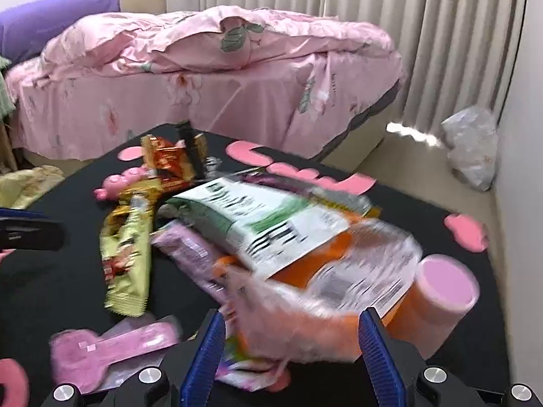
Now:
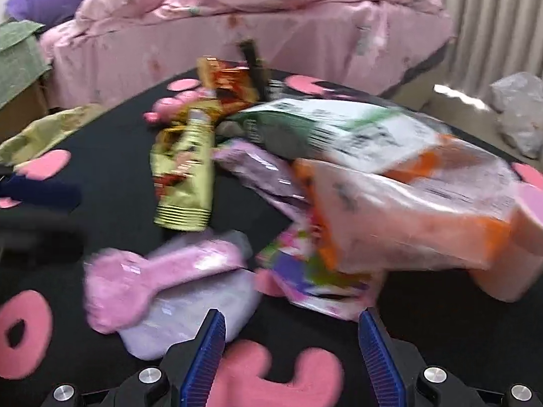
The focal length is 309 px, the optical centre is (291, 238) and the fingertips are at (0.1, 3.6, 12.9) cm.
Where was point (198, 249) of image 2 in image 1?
[140, 331]
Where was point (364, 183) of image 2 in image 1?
[260, 291]
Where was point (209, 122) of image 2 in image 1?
[148, 207]
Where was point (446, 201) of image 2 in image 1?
[333, 302]
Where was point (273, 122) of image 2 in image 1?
[201, 214]
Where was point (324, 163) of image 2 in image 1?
[233, 268]
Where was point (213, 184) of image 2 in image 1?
[151, 271]
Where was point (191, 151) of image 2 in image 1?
[132, 243]
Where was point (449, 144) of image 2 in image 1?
[360, 226]
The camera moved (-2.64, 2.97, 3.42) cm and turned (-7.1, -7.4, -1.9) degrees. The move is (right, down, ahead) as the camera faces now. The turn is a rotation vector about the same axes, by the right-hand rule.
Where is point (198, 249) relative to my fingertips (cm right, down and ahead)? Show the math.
Match in image 1: (140, 331)
Lens distortion: too large to triangulate
Estimated depth ≈ 16.8 cm
Right of the camera = (x - centre x) × depth / focal length = (198 - 291) × 16.8 / 309 = -5.1 cm
Down from the camera = (y - centre y) × depth / focal length = (249 - 238) × 16.8 / 309 = 0.6 cm
From the fingertips = (right, down, depth) - fingertips = (-5.1, 0.6, 16.8) - (0.1, 3.6, 12.9) = (-5.2, -3.0, 3.9) cm
Is that point where the fingertips would close? no
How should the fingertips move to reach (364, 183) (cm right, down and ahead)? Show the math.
Match in image 1: (260, 291)
Lens distortion: small
With the camera's turn undone = (260, 291) rotated by (7.1, 7.4, 1.9) degrees = (299, 252)
Disparity in y = 252 - 183 = 69 px
Pixels from centre = 252 - 238 = 14 px
Depth = (focal length × move down - pixels from centre × move ahead) / disparity = (309 × 2.97 - 14 × 3.42) / 69 = (917.73 - 47.88) / 69 = 869.85 / 69 = 12.6 cm
Right of the camera = (x - centre x) × depth / focal length = (364 - 291) × 12.6 / 309 = 3.0 cm
Down from the camera = (y - centre y) × depth / focal length = (183 - 238) × 12.6 / 309 = -2.2 cm
From the fingertips = (right, down, depth) - fingertips = (3.0, -2.2, 12.6) - (0.1, 3.6, 12.9) = (2.9, -5.8, -0.3) cm
Is that point where the fingertips would close? no
